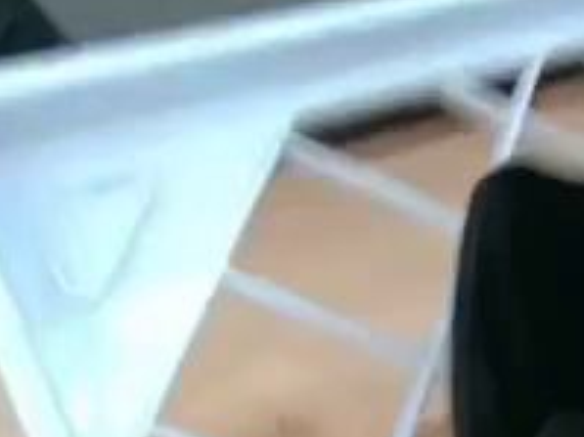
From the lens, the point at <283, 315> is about 314 mm away.
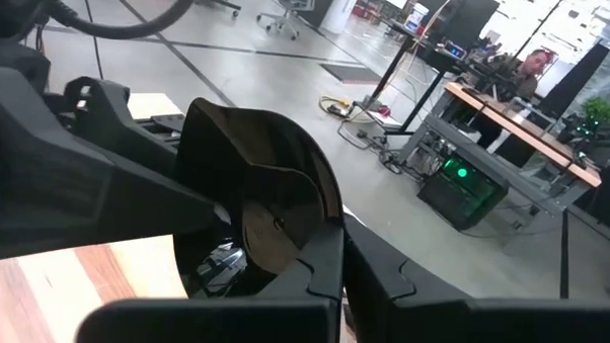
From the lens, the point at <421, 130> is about 3056 mm away.
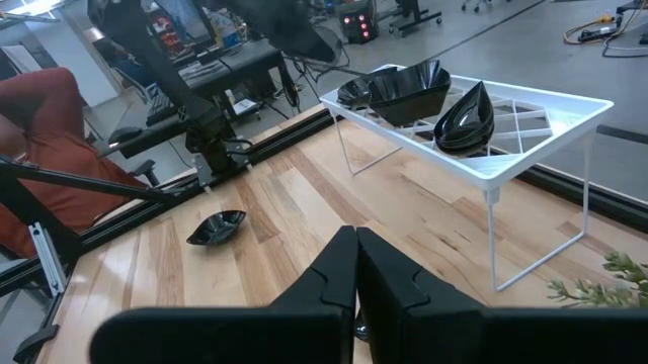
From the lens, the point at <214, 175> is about 733 mm away.
